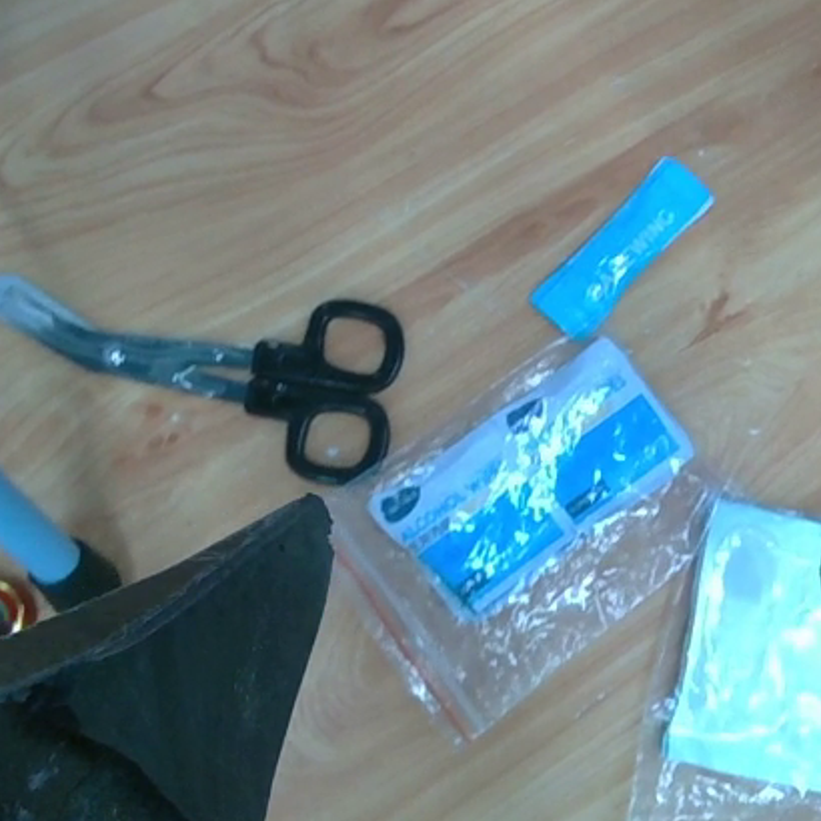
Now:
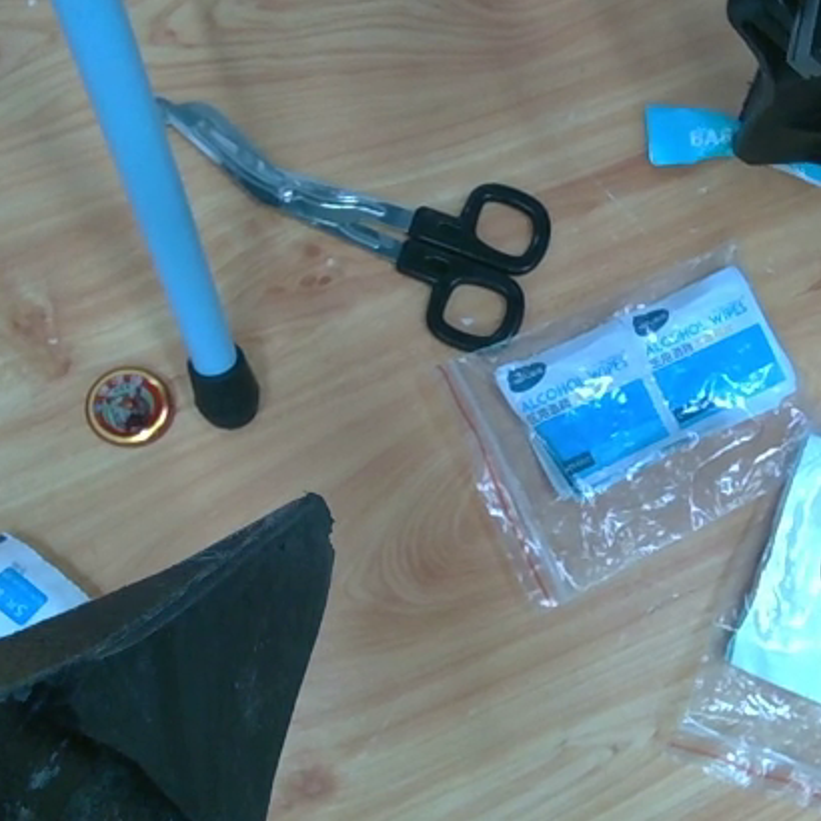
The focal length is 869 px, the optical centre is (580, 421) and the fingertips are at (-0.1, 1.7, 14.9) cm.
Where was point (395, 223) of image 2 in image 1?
[235, 363]
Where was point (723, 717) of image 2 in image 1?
[670, 816]
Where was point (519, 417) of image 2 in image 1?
[401, 546]
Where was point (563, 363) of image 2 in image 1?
[439, 480]
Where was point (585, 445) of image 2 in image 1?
[476, 563]
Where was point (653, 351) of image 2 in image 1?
[533, 447]
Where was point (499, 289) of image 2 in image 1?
[359, 412]
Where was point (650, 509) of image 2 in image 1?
[557, 615]
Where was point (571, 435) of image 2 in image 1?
[459, 556]
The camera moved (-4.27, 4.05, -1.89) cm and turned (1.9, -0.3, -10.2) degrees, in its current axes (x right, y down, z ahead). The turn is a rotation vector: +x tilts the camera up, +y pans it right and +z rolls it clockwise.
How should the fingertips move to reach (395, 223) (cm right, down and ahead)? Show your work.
Match in image 1: (235, 363)
Lens distortion: small
Corrected for the turn = (235, 363) rotated by (-1.9, 0.3, 10.2) degrees = (254, 332)
Parallax in x = 254 - 395 = -141 px
Pixels from centre = 254 - 580 = -326 px
Depth = (focal length * move right - pixels from centre * move ahead) / parallax = (869 * (-4.27) - (-326) * (-1.89)) / (-141) = (-3710.63 - 616.14) / (-141) = -4326.77 / (-141) = 30.7 cm
Right of the camera = (x - centre x) * depth / focal length = (395 - 580) * 30.7 / 869 = -6.5 cm
Down from the camera = (y - centre y) * depth / focal length = (223 - 421) * 30.7 / 869 = -7.0 cm
From the fingertips = (right, down, depth) - fingertips = (-6.5, -7.0, 30.7) - (-0.1, 1.7, 14.9) = (-6.4, -8.7, 15.8) cm
Would closing now pinch that exact spot? no
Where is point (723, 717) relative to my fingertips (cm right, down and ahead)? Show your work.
Match in image 1: (670, 816)
Lens distortion: small
Corrected for the turn = (670, 816) rotated by (-1.9, 0.3, 10.2) degrees = (601, 862)
Parallax in y = 862 - 717 = 145 px
Pixels from centre = 862 - 421 = 441 px
Depth = (focal length * move down - pixels from centre * move ahead) / parallax = (869 * 4.05 - 441 * (-1.89)) / 145 = (3519.45 - (-833.49)) / 145 = 4352.94 / 145 = 30.0 cm
Right of the camera = (x - centre x) * depth / focal length = (723 - 580) * 30.0 / 869 = 4.9 cm
Down from the camera = (y - centre y) * depth / focal length = (717 - 421) * 30.0 / 869 = 10.2 cm
From the fingertips = (right, down, depth) - fingertips = (4.9, 10.2, 30.0) - (-0.1, 1.7, 14.9) = (5.0, 8.5, 15.1) cm
Would closing now pinch that exact spot? no
